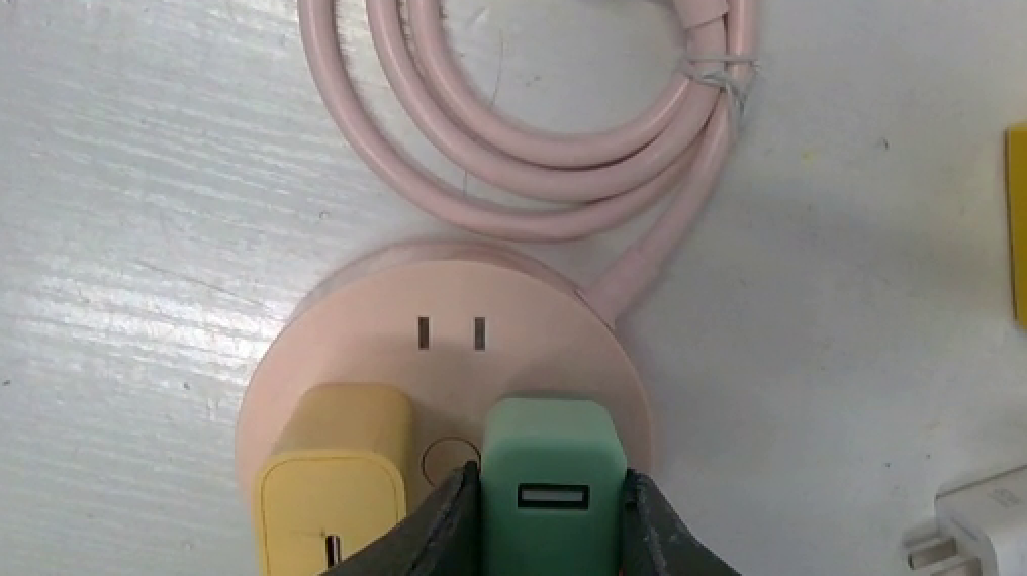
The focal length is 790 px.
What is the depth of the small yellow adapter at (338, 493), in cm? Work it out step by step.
True size ~ 2.7 cm
Opposite edges: (253, 493), (405, 493)
Size in pixels = 405 - 253 = 152 px
Distance from the camera = focal length * true size / size in pixels = 790 * 2.7 / 152 = 14.0 cm
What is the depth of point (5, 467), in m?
0.202
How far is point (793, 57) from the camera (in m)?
0.202
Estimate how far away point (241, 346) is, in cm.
20.2
